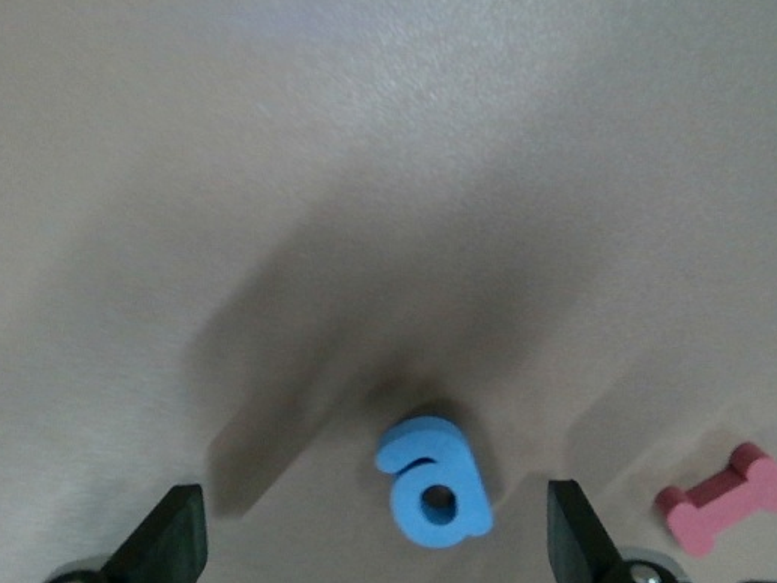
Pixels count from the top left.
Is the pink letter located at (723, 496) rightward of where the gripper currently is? Yep
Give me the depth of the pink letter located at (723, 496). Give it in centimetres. 15.4
